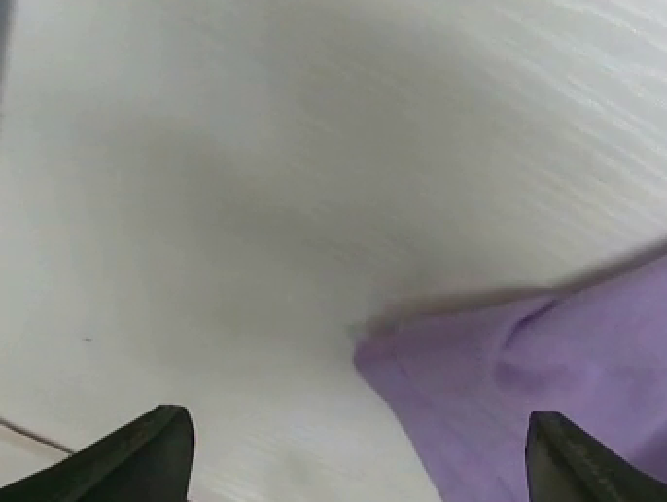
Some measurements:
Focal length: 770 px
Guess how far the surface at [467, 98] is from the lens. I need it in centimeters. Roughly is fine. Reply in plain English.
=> It's roughly 17 centimeters from the lens.
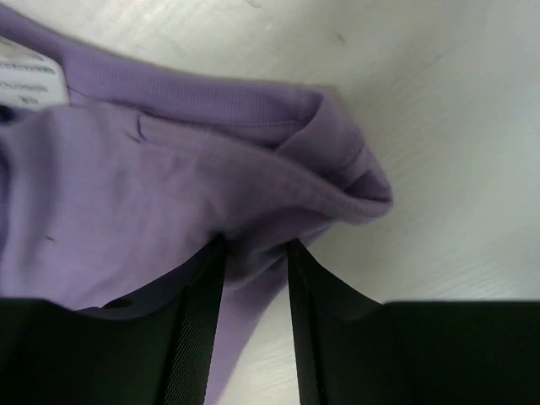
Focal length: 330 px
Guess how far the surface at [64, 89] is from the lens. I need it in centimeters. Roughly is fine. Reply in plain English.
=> It's roughly 12 centimeters from the lens.
